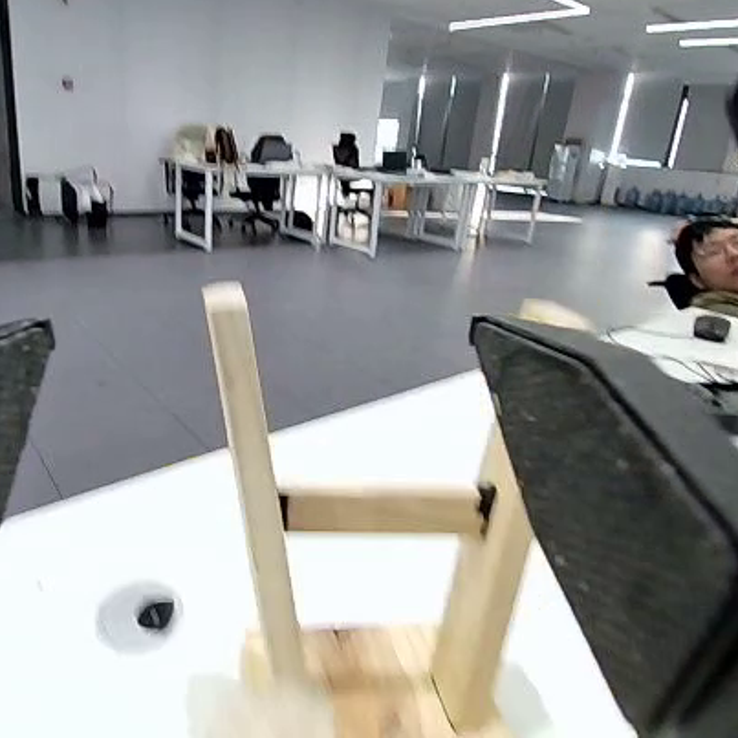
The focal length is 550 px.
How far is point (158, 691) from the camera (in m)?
0.316
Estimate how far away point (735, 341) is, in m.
1.028
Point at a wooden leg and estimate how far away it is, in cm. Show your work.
Position in the image: (464, 665)
Edges: (455, 574), (518, 586)
Apparent span = √((518 - 455)² + (586 - 574)²) = 64 px
Real span ≈ 3.0 cm
Depth = focal length · real span / apparent span = 550 · 3.0 / 64 = 25.8 cm
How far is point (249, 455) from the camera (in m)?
0.209
